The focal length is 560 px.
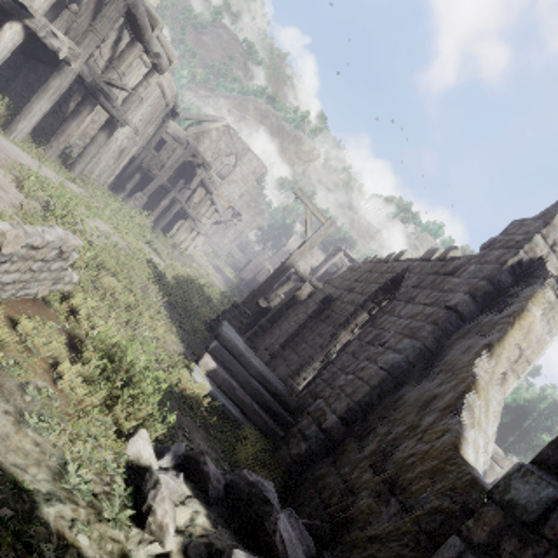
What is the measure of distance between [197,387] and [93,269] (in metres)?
2.98

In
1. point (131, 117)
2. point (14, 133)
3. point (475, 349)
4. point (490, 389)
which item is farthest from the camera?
point (131, 117)

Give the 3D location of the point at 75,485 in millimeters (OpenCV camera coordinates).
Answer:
(-1687, 1724, 4449)

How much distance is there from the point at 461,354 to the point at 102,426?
519 centimetres

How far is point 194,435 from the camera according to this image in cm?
760

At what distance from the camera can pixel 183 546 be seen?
4.56 metres

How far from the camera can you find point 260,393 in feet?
36.4

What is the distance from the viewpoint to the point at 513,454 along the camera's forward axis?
37.6 metres

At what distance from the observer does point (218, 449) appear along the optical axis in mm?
7949

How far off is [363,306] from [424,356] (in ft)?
19.5

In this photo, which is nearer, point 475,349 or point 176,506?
point 176,506

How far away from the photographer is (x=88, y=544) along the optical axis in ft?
13.0

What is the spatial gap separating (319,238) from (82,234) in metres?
7.81

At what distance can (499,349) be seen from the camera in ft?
25.2

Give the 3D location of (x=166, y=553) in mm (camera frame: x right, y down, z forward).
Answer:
(-940, 2301, 4426)

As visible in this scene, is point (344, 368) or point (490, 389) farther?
point (344, 368)

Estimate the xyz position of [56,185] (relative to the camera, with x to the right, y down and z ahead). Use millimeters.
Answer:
(-5174, -2102, 13215)

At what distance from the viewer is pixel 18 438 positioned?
14.3ft

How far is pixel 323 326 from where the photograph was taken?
1631 centimetres

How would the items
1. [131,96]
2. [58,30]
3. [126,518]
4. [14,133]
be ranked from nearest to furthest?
1. [126,518]
2. [58,30]
3. [14,133]
4. [131,96]

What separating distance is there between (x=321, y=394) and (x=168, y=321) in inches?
147

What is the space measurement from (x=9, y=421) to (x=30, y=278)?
2214mm

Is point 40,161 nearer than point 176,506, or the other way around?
point 176,506
